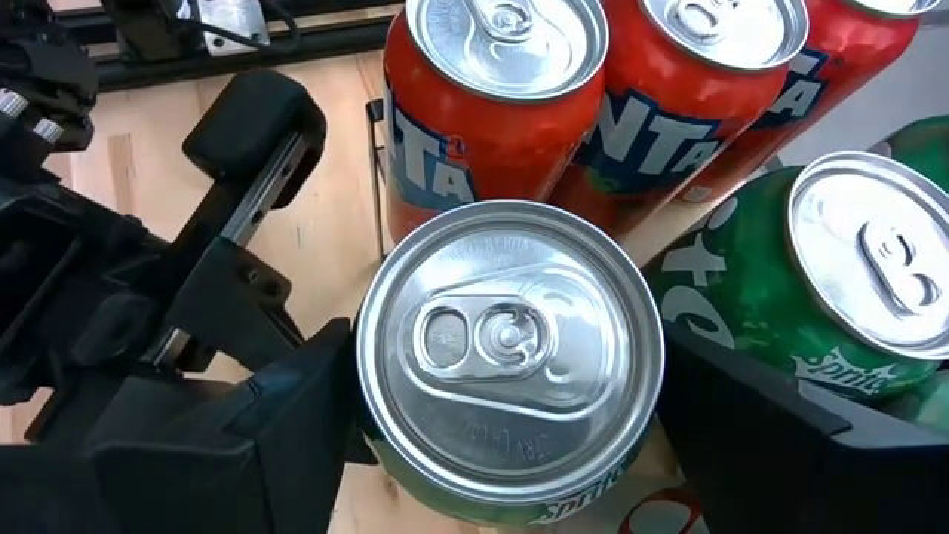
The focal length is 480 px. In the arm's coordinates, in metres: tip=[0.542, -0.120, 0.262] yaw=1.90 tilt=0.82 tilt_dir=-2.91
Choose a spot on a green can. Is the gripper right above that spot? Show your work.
Green can: at (510, 356)
Going straight down, the gripper lands at: (517, 345)
Offset right in the image ≈ -0.005 m
Offset up in the image ≈ -0.008 m
Image right, in the arm's axes = (cos(yaw), sin(yaw)) = (cos(1.90), sin(1.90)) = (-0.323, 0.946)
Image up, in the arm's axes = (-sin(yaw), cos(yaw)) = (-0.946, -0.323)
Move = offset right × image right + offset up × image up = -0.005 × (-0.323, 0.946) + (-0.008) × (-0.946, -0.323) = (0.009, -0.002) m
New position = tip + move = (0.542, -0.120) + (0.009, -0.002) = (0.551, -0.122) m
Length of the move = √(0.009² + (-0.002)²) = 0.009 m
Lined up (within 0.02 m)? 0.009 < 0.02, so yes
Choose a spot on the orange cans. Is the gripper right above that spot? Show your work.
Orange cans: at (497, 89)
Going straight down, the gripper lands at: (517, 345)
Offset right in the image ≈ -0.005 m
Offset up in the image ≈ 0.059 m
Image right, in the arm's axes = (cos(yaw), sin(yaw)) = (cos(1.90), sin(1.90)) = (-0.323, 0.946)
Image up, in the arm's axes = (-sin(yaw), cos(yaw)) = (-0.946, -0.323)
Move = offset right × image right + offset up × image up = -0.005 × (-0.323, 0.946) + 0.059 × (-0.946, -0.323) = (-0.054, -0.024) m
New position = tip + move = (0.542, -0.120) + (-0.054, -0.024) = (0.488, -0.144) m
Length of the move = √((-0.054)² + (-0.024)²) = 0.059 m
Lined up (within 0.02 m)? 0.059 ≥ 0.02, so no
